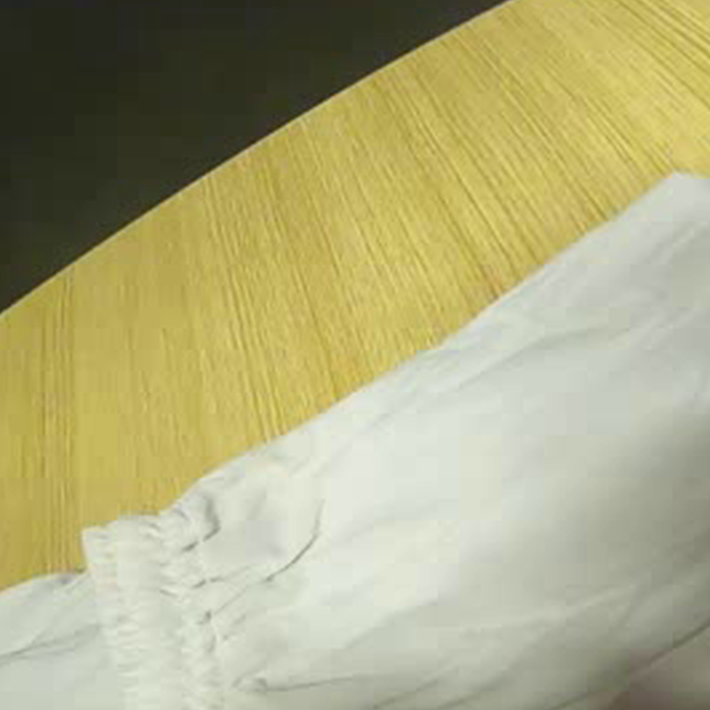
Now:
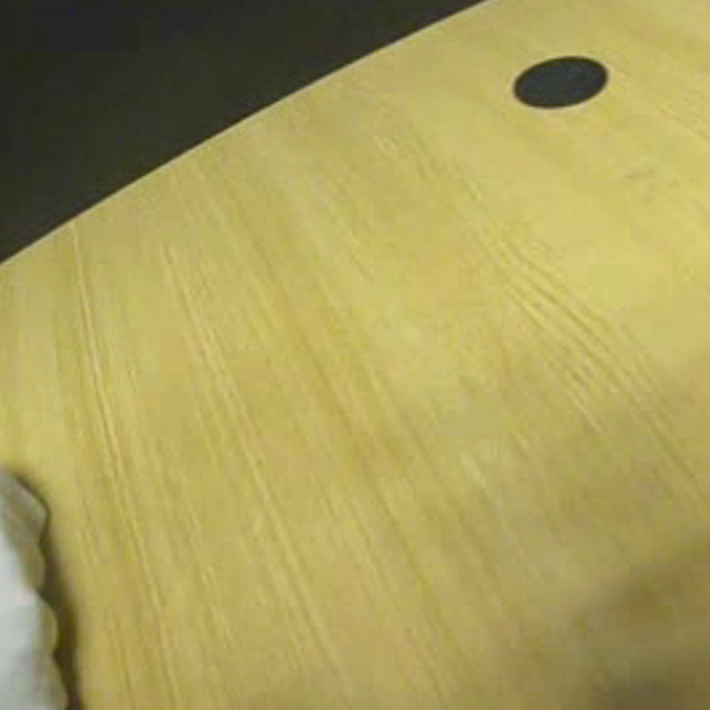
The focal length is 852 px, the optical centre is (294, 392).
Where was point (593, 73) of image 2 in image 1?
out of view
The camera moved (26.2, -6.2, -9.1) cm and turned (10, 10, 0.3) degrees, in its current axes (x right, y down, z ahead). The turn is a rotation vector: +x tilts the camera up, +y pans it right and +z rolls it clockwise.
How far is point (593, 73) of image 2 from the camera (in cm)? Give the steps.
Same point in image 1: out of view, so can't triangulate
Estimated depth ≈ 42.9 cm
